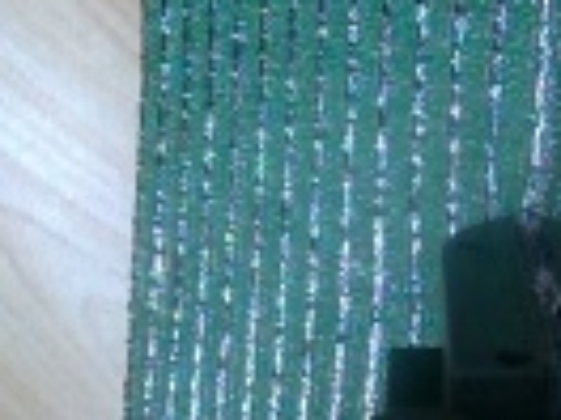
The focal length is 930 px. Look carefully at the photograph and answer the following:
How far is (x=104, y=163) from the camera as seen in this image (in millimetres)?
208

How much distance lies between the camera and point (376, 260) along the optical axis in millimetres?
138

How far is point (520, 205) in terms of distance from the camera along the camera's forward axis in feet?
0.39

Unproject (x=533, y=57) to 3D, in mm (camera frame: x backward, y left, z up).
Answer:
(-114, -32, 19)

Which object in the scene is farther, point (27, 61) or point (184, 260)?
point (27, 61)

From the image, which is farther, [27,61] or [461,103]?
[27,61]

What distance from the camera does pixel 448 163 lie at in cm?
12.7

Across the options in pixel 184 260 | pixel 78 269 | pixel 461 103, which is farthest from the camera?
pixel 78 269

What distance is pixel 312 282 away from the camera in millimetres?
150

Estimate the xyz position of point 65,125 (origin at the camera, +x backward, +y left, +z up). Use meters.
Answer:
(-0.210, 0.045, 0.018)

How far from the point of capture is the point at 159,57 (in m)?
0.18

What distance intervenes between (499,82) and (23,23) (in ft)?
0.42

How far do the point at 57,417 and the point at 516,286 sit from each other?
14.4 cm

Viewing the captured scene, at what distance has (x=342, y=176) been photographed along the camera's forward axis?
14.4cm

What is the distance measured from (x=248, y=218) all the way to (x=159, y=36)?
42 mm

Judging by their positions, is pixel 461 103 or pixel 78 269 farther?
pixel 78 269

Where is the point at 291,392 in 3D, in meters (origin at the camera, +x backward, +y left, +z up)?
(-0.153, -0.002, -0.030)

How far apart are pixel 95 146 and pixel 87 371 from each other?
0.161 ft

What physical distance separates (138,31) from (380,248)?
93 mm

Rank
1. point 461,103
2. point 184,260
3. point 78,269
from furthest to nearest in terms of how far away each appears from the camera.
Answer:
point 78,269 → point 184,260 → point 461,103

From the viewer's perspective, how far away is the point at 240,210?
0.17 metres

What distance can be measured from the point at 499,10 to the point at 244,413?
0.273 ft

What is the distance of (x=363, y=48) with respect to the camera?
14.0 cm
